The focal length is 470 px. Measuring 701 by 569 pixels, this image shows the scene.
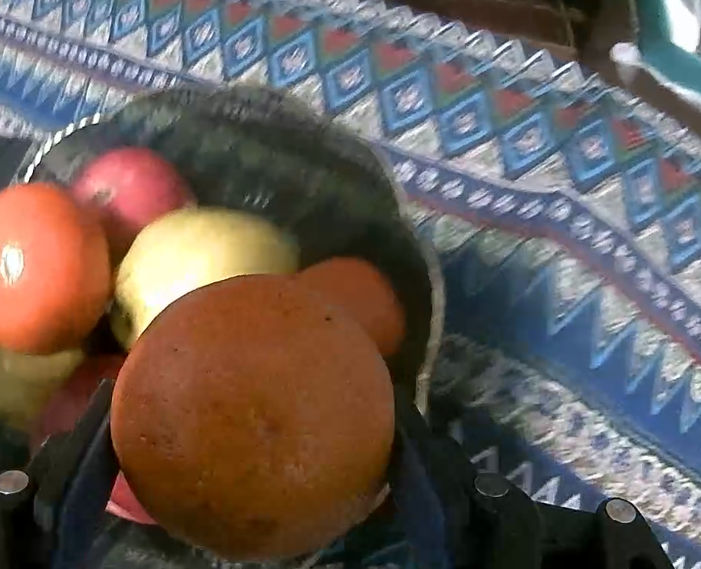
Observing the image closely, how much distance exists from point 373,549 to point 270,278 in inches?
4.77

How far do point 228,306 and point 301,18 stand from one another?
242mm

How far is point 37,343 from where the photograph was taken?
0.140m

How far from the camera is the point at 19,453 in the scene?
181mm

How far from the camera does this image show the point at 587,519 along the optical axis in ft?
0.247

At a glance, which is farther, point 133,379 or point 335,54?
point 335,54

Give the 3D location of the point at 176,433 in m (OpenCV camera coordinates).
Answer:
(-0.030, 0.027, 0.078)

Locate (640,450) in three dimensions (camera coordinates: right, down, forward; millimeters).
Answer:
(139, 75, 181)

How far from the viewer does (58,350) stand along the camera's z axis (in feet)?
0.487

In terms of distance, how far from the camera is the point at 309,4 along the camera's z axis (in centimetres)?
26.2

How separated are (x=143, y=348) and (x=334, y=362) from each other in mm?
38

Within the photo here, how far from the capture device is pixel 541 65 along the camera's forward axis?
0.770 ft

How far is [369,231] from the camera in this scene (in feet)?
0.631

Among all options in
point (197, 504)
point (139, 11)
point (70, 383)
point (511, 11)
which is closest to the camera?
point (197, 504)

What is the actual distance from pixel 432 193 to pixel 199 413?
17.9 cm

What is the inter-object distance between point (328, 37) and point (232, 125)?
82 mm

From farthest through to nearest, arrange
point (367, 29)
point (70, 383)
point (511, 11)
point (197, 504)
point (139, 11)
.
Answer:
point (511, 11) → point (139, 11) → point (367, 29) → point (70, 383) → point (197, 504)

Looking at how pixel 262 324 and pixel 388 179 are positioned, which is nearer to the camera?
pixel 262 324

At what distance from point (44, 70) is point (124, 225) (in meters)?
0.230

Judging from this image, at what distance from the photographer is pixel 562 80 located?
0.229 meters

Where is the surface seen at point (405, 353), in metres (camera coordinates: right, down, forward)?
(0.020, 0.024, 0.166)

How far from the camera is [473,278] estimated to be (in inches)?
8.05

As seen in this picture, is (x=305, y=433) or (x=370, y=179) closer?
(x=305, y=433)
